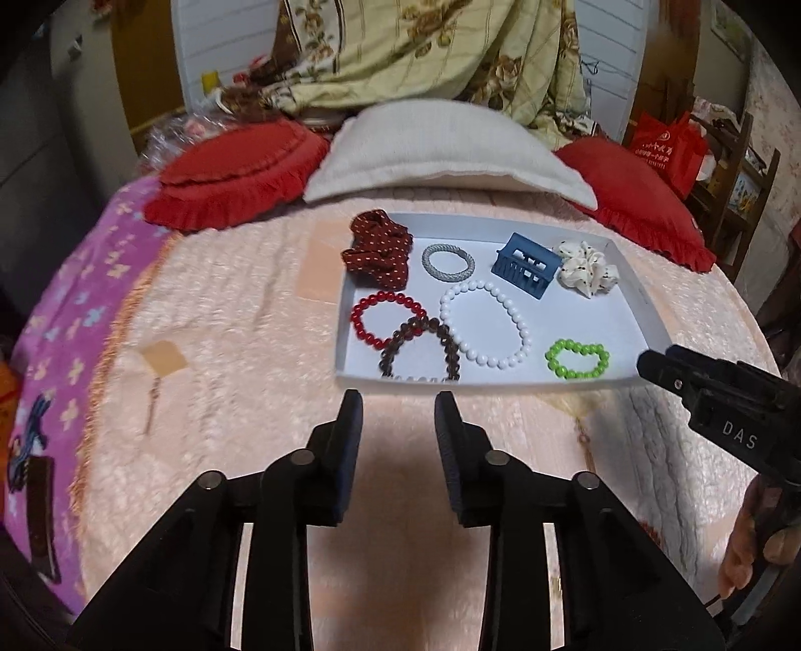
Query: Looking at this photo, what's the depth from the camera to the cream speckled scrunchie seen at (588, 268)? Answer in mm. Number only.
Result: 292
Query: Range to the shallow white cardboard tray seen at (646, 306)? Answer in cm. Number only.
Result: 27.1
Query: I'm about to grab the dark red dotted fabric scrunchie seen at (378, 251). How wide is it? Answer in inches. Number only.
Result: 2.2
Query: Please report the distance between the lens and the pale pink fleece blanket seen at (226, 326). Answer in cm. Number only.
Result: 27.2
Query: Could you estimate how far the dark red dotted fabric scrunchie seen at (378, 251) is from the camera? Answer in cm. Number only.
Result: 27.9
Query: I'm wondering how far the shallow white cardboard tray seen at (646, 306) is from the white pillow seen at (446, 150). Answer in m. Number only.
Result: 0.322
